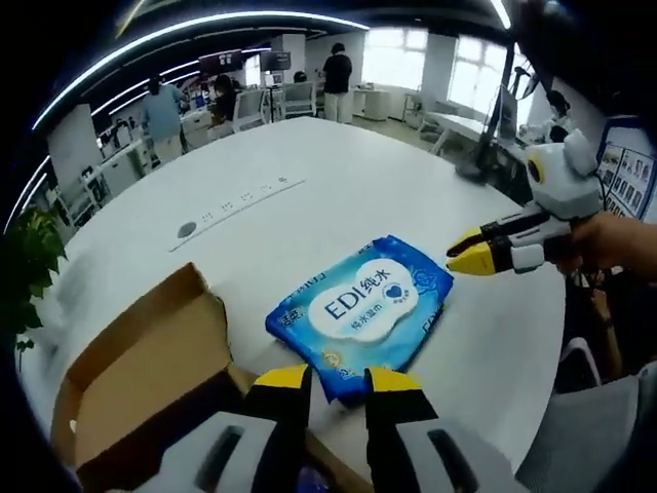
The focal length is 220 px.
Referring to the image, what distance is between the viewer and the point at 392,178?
1.432 ft

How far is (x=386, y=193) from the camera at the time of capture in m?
0.39

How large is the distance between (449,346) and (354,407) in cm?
12.1

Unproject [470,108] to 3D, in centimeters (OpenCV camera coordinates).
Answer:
(232.1, -282.2, 249.2)

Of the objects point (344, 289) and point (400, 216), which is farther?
point (400, 216)

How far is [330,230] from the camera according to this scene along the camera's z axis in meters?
0.32

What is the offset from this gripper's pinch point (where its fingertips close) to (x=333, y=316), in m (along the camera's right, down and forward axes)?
(-0.003, -0.009, 0.058)

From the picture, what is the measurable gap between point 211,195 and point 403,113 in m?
4.50

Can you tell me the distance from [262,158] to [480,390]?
0.64 metres

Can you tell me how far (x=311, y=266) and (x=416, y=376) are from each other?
0.581 ft

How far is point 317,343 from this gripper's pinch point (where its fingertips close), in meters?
0.05

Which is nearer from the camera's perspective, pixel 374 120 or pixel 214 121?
pixel 214 121

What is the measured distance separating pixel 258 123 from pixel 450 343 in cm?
256.2

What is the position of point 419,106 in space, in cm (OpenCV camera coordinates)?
(151.3, -305.5, 302.9)

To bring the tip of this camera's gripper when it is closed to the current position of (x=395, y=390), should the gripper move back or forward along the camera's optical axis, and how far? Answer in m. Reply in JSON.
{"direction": "back", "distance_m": 0.040}

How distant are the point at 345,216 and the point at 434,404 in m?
0.29

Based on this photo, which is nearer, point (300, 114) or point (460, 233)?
point (460, 233)

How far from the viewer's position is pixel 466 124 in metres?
1.40

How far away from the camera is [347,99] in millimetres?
2579

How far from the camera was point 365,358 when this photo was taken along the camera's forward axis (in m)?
0.16

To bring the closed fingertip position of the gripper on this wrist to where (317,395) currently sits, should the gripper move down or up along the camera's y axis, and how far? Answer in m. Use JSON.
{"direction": "down", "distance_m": 0.067}

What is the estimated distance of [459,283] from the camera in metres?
0.26

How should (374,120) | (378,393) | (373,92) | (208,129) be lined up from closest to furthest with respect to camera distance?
(378,393) < (208,129) < (373,92) < (374,120)

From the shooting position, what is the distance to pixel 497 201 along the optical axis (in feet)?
1.41

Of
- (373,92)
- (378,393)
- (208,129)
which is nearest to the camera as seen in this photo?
(378,393)

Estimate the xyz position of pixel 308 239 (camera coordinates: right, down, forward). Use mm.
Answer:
(-43, -40, 301)

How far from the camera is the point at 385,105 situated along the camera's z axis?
3365mm
